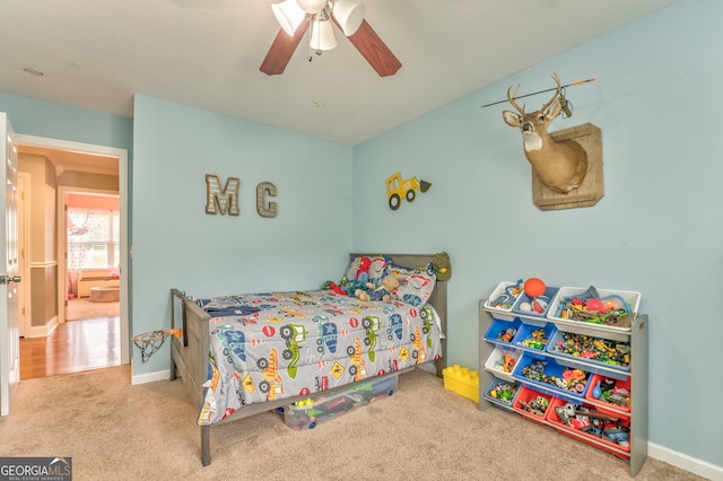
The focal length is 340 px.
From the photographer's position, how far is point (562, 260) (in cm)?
232

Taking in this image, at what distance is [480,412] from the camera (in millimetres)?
2377

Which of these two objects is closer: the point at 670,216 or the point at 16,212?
the point at 670,216

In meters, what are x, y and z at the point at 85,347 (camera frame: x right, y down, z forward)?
(-3.22, 1.24, 3.91)

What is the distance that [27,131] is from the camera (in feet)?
10.0

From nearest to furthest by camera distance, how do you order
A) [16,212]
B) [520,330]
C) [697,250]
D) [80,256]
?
[697,250] → [520,330] → [16,212] → [80,256]

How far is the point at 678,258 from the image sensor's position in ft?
6.06

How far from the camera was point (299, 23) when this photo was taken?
5.02 feet

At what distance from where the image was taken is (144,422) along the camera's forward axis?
7.31 ft

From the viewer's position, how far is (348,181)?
4383 millimetres

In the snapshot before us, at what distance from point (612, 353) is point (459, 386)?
1150 mm

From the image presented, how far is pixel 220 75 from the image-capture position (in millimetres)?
2637

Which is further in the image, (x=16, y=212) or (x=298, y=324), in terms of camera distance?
(x=16, y=212)

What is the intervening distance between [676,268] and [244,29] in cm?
287

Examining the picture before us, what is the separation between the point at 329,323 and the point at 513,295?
1338 mm

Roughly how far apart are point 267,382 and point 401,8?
232cm

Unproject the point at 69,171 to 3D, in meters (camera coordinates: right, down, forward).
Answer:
(-4.62, -1.10, 5.31)

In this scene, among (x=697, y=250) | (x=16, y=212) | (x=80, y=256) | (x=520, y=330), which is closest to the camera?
(x=697, y=250)

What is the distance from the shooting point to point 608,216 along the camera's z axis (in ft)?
6.90

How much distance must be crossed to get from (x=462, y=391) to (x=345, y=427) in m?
1.03

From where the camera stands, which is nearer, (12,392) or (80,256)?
(12,392)

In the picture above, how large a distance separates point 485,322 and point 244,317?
171 centimetres

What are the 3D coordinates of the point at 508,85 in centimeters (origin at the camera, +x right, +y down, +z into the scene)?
(116, -122, 263)
